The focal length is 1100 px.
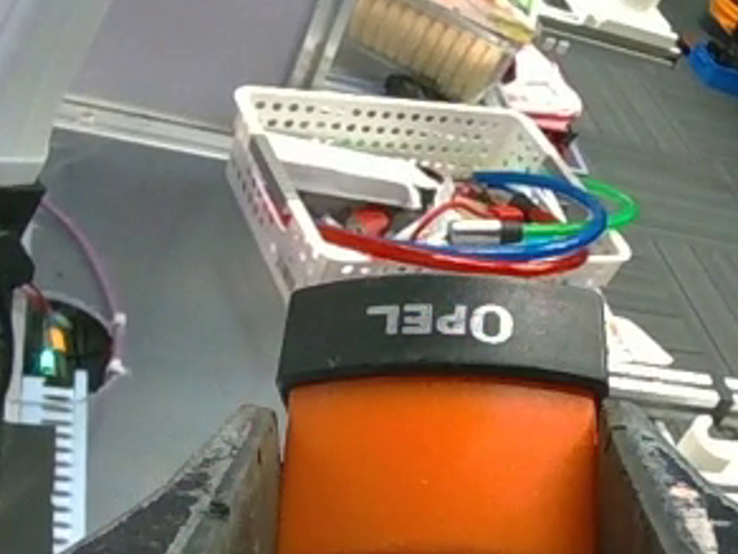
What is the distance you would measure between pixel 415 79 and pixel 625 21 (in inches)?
17.85

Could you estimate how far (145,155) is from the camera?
92.0 centimetres

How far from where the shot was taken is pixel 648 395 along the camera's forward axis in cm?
87.9

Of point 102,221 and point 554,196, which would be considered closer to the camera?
point 102,221

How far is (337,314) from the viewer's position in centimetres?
15.1

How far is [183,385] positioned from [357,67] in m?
0.508

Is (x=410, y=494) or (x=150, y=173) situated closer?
(x=410, y=494)

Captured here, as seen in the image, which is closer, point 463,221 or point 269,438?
point 269,438

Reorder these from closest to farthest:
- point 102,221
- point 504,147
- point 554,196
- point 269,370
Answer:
point 269,370 < point 102,221 < point 554,196 < point 504,147

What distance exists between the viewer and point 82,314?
0.749 m

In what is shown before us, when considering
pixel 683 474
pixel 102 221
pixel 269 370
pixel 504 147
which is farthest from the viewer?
pixel 504 147

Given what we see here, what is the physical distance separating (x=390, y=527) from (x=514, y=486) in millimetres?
16

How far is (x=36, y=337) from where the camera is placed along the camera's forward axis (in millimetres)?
723

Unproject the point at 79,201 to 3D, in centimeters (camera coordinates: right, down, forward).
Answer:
(-21.8, -5.7, 84.5)

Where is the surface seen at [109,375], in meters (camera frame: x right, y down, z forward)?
(-0.166, 0.064, 0.719)

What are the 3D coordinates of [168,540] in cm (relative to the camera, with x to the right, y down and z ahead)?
(-1.7, 2.3, 9.7)

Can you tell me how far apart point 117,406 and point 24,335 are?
0.079 meters

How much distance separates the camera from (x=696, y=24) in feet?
14.002

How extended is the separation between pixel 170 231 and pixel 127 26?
18.9cm

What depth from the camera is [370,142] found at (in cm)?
97.9

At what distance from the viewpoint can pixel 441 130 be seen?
101.1 centimetres

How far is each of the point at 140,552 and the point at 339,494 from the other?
0.047 m

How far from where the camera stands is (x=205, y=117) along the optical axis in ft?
3.244
